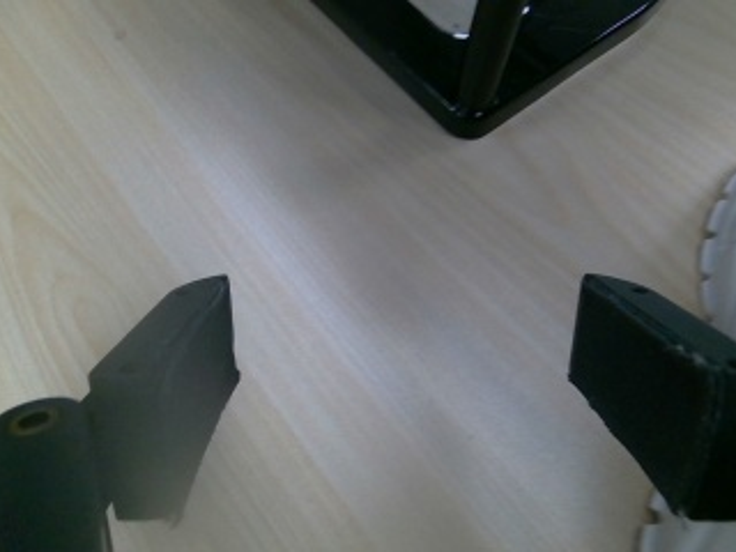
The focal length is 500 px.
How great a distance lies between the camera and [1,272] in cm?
18.9

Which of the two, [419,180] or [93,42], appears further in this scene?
[93,42]

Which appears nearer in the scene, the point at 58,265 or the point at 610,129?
the point at 58,265

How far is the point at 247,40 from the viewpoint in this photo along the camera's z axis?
0.770ft

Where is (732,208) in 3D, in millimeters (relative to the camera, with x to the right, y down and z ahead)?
(139, -26, 192)

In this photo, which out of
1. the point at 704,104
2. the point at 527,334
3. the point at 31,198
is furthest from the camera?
the point at 704,104

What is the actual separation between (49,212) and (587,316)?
203 millimetres

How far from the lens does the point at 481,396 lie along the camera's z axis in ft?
0.568

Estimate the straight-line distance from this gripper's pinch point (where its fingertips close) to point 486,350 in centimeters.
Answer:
7.8

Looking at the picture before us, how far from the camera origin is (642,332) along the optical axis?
81mm

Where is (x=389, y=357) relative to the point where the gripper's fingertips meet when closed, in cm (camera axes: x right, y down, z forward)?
(0.1, 2.3, 6.5)

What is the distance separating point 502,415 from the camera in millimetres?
171

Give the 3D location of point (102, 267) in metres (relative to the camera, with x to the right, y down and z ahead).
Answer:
(-0.103, -0.003, 0.190)

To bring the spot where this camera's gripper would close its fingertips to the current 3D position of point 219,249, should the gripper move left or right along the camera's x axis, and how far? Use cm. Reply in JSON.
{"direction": "left", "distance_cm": 6.4}

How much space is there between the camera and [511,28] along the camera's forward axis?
171mm

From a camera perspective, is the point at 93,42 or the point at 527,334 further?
the point at 93,42

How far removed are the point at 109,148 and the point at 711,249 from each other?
247 millimetres

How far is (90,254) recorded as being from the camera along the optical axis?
19.3 cm

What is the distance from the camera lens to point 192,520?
15.7cm

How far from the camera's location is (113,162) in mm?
209

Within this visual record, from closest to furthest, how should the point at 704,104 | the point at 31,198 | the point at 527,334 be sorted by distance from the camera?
1. the point at 527,334
2. the point at 31,198
3. the point at 704,104

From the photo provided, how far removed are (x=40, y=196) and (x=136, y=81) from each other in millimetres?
68

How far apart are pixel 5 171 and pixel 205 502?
16.2 centimetres

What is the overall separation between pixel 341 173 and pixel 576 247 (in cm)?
9.8

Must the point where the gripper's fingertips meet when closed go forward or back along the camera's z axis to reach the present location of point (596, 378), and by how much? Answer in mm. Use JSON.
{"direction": "back", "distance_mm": 18}

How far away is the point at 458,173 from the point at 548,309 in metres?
0.066

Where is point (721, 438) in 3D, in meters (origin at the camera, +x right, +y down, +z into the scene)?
(0.048, 0.022, 0.069)
